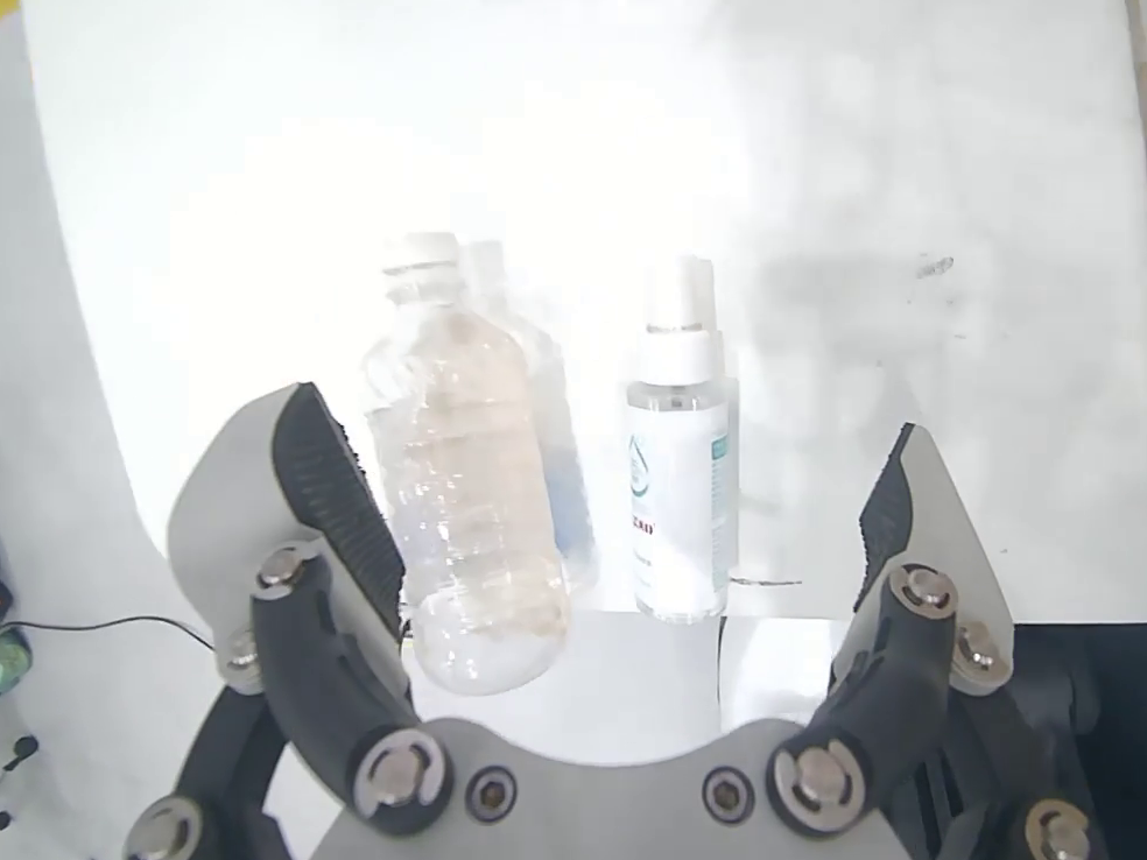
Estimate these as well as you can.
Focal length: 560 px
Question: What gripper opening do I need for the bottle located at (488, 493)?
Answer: 2.5 in

